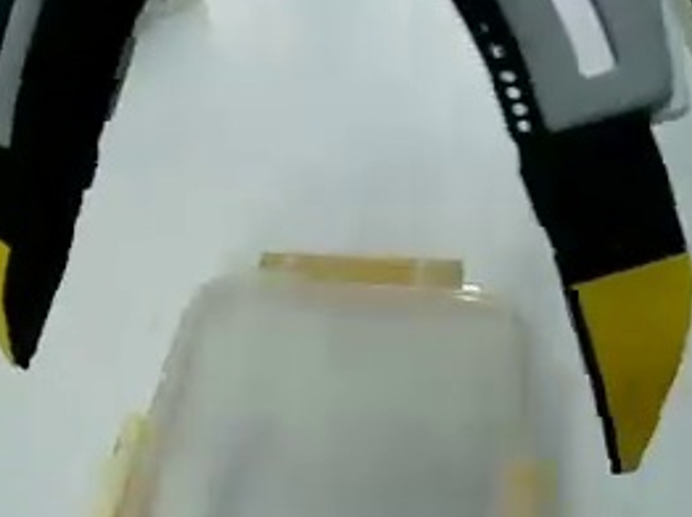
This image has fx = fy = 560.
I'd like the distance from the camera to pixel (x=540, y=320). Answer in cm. 22.7 cm.
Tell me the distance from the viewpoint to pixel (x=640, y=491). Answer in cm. 17.2 cm.
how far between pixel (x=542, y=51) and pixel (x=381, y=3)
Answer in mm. 426 mm.
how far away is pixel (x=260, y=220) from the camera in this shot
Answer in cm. 29.2 cm.
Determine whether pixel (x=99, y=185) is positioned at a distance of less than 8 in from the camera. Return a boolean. False
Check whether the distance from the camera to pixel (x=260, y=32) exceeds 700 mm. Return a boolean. False
